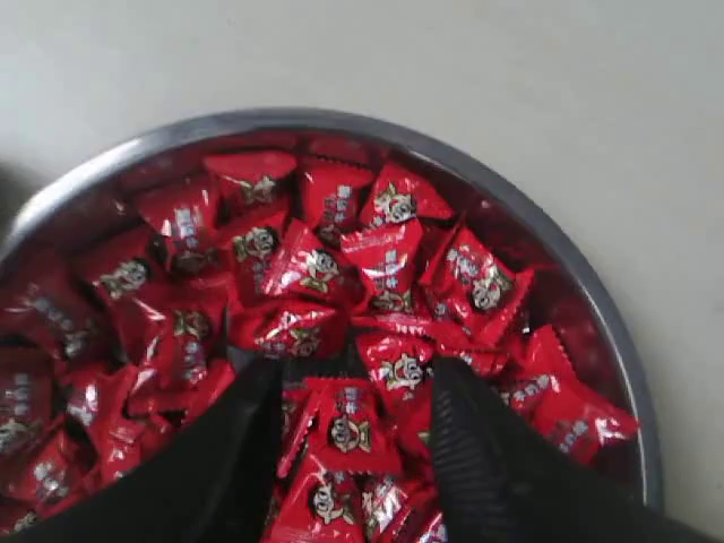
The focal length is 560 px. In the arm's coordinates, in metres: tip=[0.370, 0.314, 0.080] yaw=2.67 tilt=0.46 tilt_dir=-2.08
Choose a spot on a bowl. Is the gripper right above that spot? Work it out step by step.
Bowl: at (76, 212)
Where the gripper would land: (350, 360)
Offset right in the picture ≈ -0.089 m
Offset up in the picture ≈ 0.047 m
Picture right, in the arm's axes = (cos(yaw), sin(yaw)) = (cos(2.67), sin(2.67)) = (-0.891, 0.454)
Picture up, in the arm's axes = (-sin(yaw), cos(yaw)) = (-0.454, -0.891)
Move = offset right * picture right + offset up * picture up = -0.089 * (-0.891, 0.454) + 0.047 * (-0.454, -0.891) = (0.058, -0.082) m
Goal = tip + move = (0.370, 0.314) + (0.058, -0.082) = (0.428, 0.232) m
Length of the move = sqrt(0.058^2 + (-0.082)^2) = 0.100 m
Lined up (within 0.02 m)? 0.100 >= 0.02, so no
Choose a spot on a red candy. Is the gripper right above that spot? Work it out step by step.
Red candy: at (250, 178)
Where the gripper would land: (350, 360)
Offset right in the picture ≈ -0.035 m
Offset up in the picture ≈ 0.061 m
Picture right, in the arm's axes = (cos(yaw), sin(yaw)) = (cos(2.67), sin(2.67)) = (-0.891, 0.454)
Picture up, in the arm's axes = (-sin(yaw), cos(yaw)) = (-0.454, -0.891)
Move = offset right * picture right + offset up * picture up = -0.035 * (-0.891, 0.454) + 0.061 * (-0.454, -0.891) = (0.003, -0.070) m
Goal = tip + move = (0.370, 0.314) + (0.003, -0.070) = (0.373, 0.244) m
Length of the move = sqrt(0.003^2 + (-0.070)^2) = 0.070 m
Lined up (within 0.02 m)? 0.070 >= 0.02, so no
